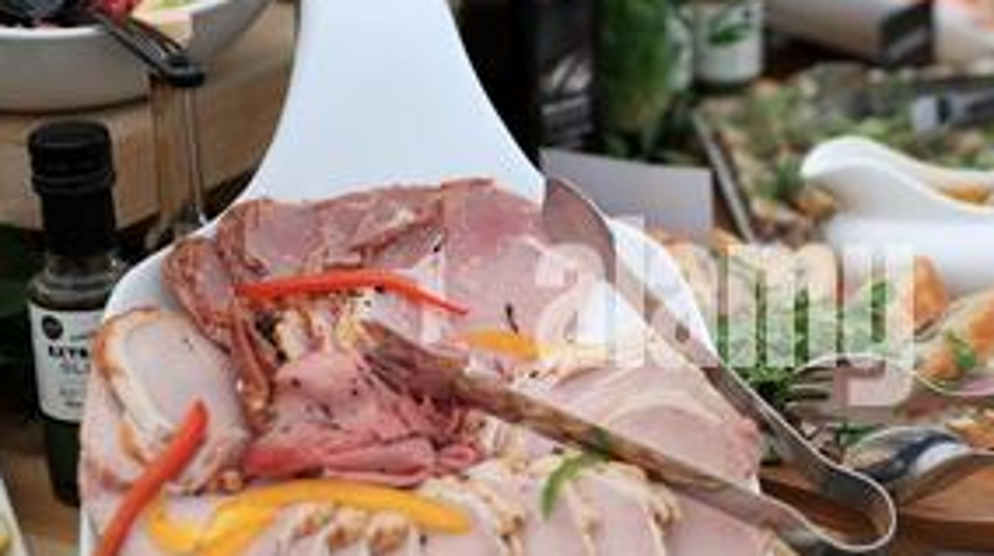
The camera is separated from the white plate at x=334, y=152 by 132 centimeters.
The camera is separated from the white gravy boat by 147 centimeters.
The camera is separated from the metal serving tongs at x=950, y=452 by 122 centimeters.
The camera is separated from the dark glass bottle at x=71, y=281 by 119 centimeters.
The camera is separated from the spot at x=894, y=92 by 178 centimeters.
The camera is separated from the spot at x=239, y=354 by 117 centimeters.
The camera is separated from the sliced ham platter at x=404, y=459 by 112 centimeters.
